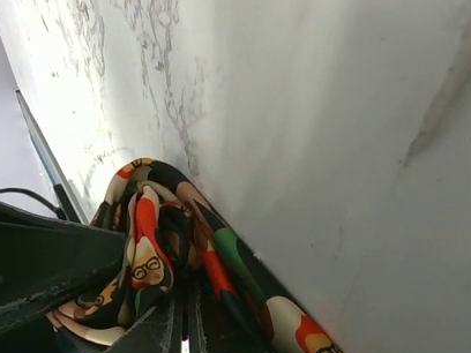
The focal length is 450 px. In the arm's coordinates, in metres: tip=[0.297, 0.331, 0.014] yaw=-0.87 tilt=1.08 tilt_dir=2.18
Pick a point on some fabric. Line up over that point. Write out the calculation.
Fabric: at (177, 234)
Going straight down, the gripper lands at: (188, 284)
Error right in the picture ≈ 0.000 m
Error up in the picture ≈ 0.025 m
Picture right, in the arm's axes = (cos(yaw), sin(yaw)) = (cos(-0.87), sin(-0.87)) = (0.645, -0.764)
Picture up, in the arm's axes = (-sin(yaw), cos(yaw)) = (0.764, 0.645)
Move = error right × picture right + error up × picture up = 0.000 × (0.645, -0.764) + 0.025 × (0.764, 0.645) = (0.019, 0.016) m
Target = tip + move = (0.297, 0.331) + (0.019, 0.016) = (0.316, 0.347) m
Distance to move = √(0.019² + 0.016²) = 0.025 m
Lined up before moving (within 0.02 m)? 0.025 ≥ 0.02, so no
